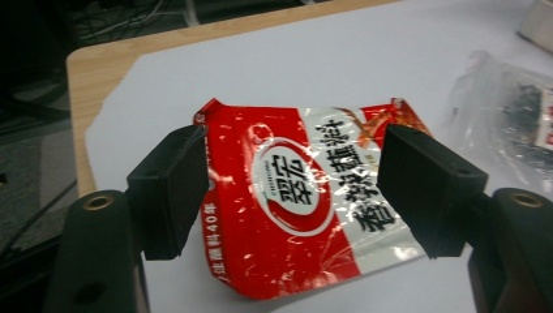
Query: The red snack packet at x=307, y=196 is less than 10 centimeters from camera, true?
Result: nope
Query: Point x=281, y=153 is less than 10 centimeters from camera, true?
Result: nope
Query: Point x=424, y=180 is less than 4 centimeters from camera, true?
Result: nope
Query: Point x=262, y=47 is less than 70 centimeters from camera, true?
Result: yep
